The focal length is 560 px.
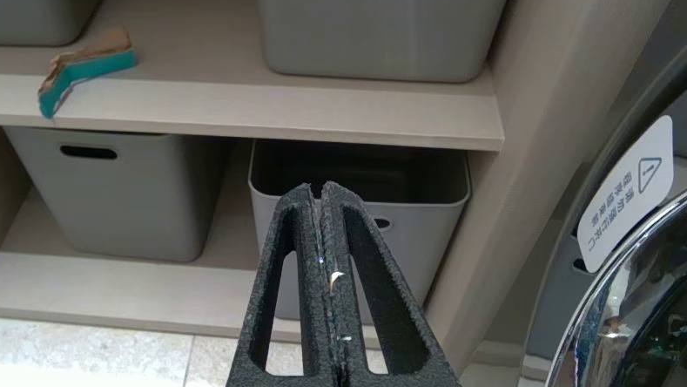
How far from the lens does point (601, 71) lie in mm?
450

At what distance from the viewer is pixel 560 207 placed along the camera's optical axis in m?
0.557

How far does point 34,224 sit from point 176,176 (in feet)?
1.219

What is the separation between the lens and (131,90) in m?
0.592

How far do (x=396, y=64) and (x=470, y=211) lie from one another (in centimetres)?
19.0

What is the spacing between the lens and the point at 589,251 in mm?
367

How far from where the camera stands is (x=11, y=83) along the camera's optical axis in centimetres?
58.8

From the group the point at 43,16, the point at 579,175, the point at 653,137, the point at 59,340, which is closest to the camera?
the point at 653,137

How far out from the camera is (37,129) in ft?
2.287

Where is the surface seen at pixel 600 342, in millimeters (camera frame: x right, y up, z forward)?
(152, -89, 357)

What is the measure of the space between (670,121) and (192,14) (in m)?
0.549

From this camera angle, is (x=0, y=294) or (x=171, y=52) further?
(x=0, y=294)

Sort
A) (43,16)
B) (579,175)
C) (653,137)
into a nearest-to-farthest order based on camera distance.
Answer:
(653,137), (579,175), (43,16)

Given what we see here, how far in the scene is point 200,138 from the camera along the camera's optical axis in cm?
81.6

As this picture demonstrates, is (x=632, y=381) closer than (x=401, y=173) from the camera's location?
Yes

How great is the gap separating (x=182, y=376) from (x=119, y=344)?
0.119 meters

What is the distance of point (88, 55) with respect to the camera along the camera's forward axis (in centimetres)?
58.0

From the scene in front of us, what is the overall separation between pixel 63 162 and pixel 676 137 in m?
0.695

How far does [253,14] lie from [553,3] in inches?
14.13

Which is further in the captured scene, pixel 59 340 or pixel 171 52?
pixel 59 340

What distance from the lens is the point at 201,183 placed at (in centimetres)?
86.3

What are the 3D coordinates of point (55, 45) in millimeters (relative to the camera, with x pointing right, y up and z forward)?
(-335, 172, 630)

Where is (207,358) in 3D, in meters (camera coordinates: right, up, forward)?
(-0.212, -0.256, 0.854)
